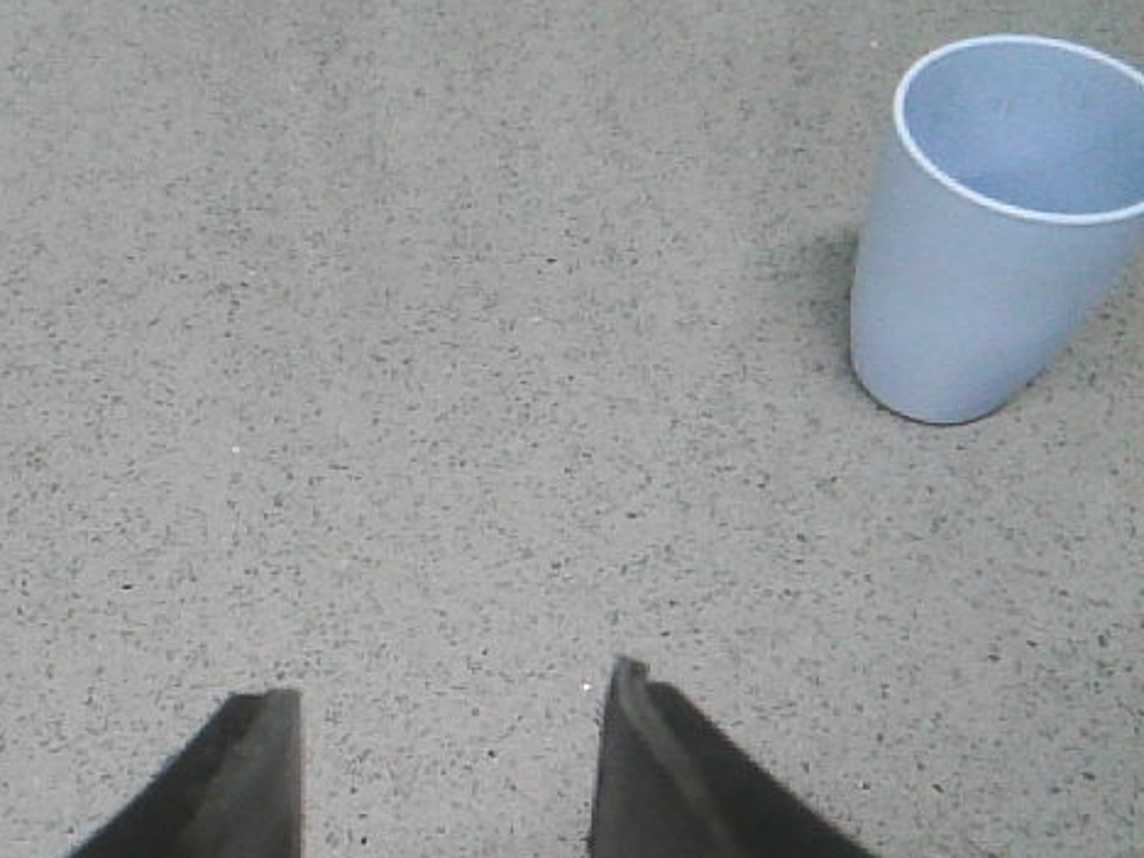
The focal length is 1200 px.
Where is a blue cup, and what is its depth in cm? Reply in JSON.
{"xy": [1035, 160], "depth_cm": 37.7}
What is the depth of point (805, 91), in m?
0.507
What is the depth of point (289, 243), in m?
0.469
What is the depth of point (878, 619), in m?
0.366
